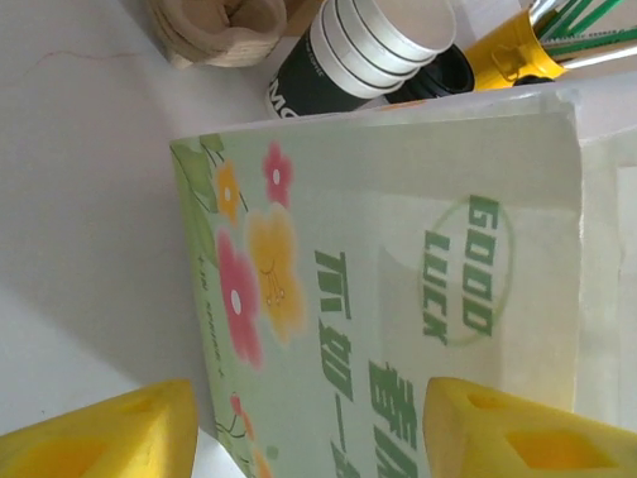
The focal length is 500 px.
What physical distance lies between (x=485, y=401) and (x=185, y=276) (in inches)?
12.07

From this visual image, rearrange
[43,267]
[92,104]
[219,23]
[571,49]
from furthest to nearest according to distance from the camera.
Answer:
[571,49] > [219,23] > [92,104] > [43,267]

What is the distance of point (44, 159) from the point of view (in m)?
0.327

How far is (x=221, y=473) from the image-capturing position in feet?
1.117

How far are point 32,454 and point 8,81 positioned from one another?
0.341 metres

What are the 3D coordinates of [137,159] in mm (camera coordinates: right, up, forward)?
(-136, 59, 364)

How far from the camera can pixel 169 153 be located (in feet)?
1.248

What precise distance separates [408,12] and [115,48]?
22.5 centimetres

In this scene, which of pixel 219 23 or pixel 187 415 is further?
pixel 219 23

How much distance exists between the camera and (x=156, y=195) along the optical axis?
1.200 ft

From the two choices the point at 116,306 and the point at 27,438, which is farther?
the point at 116,306

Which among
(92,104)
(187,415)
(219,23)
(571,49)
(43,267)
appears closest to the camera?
(187,415)

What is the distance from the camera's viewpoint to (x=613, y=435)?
70 millimetres

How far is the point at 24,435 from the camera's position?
70mm

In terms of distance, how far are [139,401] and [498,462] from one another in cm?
5.5

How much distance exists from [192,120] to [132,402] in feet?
1.146

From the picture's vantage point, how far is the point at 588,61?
541mm

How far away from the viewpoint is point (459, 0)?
70.4 cm

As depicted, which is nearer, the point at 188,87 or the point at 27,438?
the point at 27,438

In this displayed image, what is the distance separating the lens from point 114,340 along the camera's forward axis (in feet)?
1.061

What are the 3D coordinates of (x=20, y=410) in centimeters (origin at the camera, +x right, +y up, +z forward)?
(-17.3, -9.9, 28.4)

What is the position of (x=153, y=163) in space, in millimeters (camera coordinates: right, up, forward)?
(-125, 57, 371)

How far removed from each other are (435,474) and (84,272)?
0.293 m
